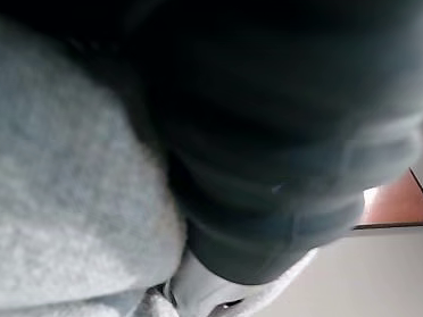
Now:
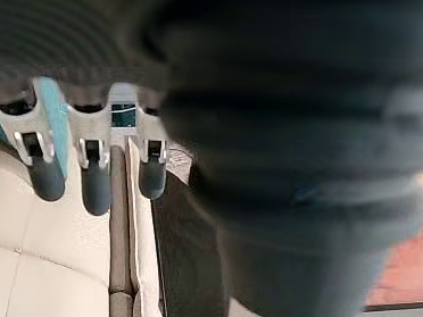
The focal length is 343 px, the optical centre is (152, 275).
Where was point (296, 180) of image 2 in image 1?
on the gripper
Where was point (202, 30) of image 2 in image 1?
on the gripper
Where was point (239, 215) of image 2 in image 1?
on the gripper
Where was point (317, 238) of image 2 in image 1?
on the gripper
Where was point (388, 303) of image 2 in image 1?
hidden
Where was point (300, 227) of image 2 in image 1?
on the gripper
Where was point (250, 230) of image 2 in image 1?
on the gripper
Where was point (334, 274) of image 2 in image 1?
on the gripper
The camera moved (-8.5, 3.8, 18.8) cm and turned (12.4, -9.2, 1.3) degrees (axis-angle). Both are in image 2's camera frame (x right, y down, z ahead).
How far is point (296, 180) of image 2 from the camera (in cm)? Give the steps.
In image 1: it moves with the camera, so can't triangulate
Depth ~ 5.5 cm
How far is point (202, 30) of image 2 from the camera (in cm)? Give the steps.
In image 1: it moves with the camera, so can't triangulate
Depth ~ 4.5 cm
